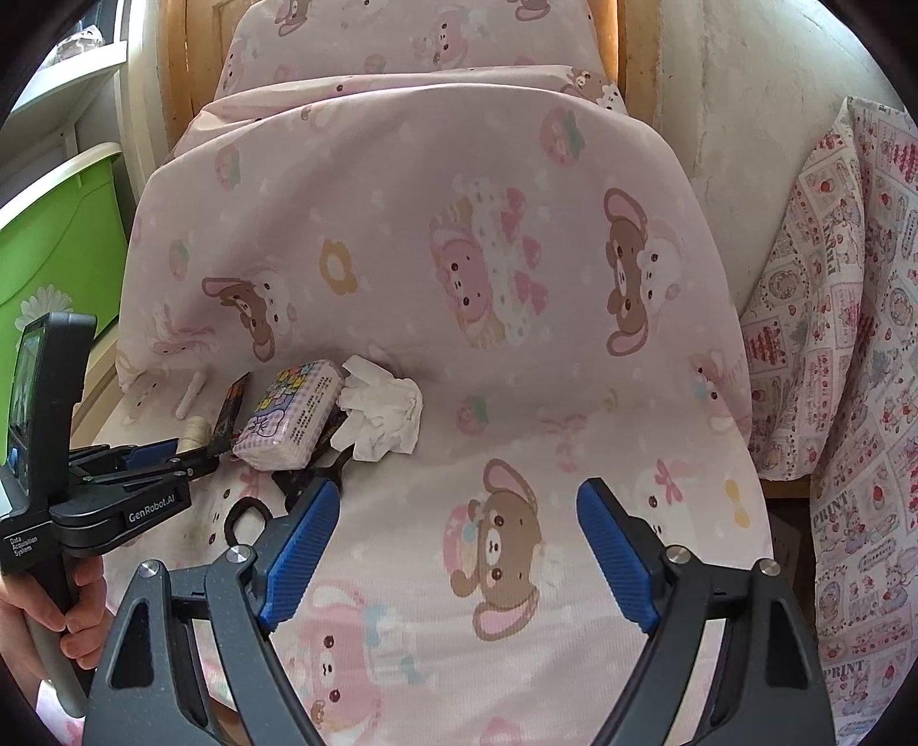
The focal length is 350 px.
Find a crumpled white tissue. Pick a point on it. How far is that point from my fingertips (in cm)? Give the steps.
Where the fingertips would meet: pixel (461, 484), depth ≈ 12.9 cm
Crumpled white tissue: pixel (382, 408), depth ≈ 20.8 cm
Ahead = object depth − fingertip depth = 20.8 − 12.9 = 7.9 cm
Right of the fingertips ≈ -4.7 cm
Down from the fingertips ≈ -2.4 cm
Total distance = √(ahead² + right² + down²) = √(7.9² + (-4.7)² + (-2.4)²) = 9.5 cm
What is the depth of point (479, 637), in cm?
13.4
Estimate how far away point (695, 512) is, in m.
0.167
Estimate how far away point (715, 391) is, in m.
0.216
